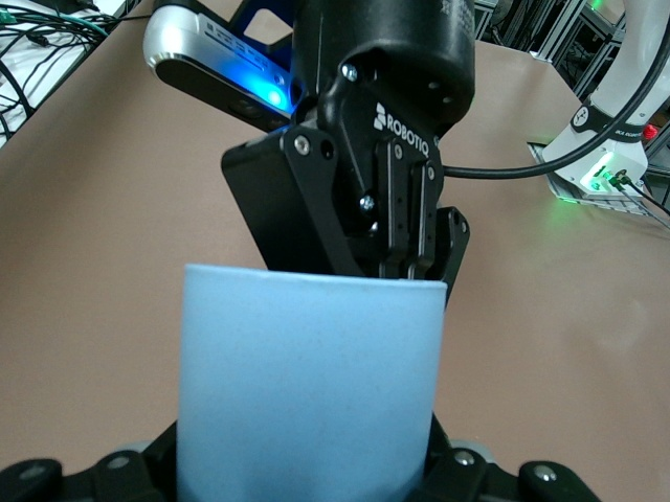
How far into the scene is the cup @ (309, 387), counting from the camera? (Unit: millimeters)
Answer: 95 millimeters
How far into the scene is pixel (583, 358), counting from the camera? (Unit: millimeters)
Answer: 542 millimeters
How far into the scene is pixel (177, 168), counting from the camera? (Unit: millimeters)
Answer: 615 millimeters
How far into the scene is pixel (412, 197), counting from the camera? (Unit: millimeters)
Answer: 174 millimeters
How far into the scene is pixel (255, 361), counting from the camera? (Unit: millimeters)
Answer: 95 millimeters
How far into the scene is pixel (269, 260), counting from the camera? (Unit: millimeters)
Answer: 153 millimeters
